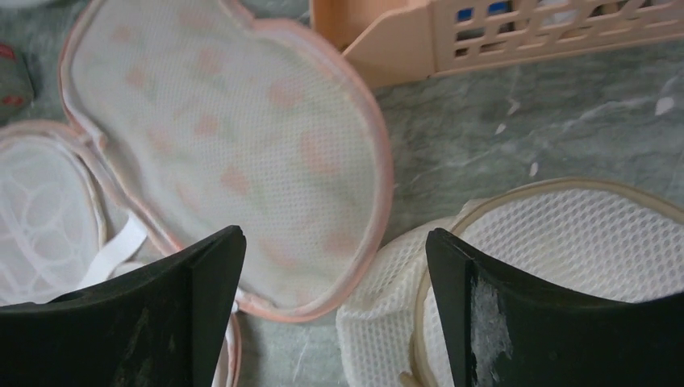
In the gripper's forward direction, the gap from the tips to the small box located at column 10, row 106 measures 18.8 cm.
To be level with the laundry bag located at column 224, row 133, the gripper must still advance 8.8 cm.
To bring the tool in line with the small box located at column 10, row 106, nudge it left.
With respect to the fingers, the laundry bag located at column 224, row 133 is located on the left.
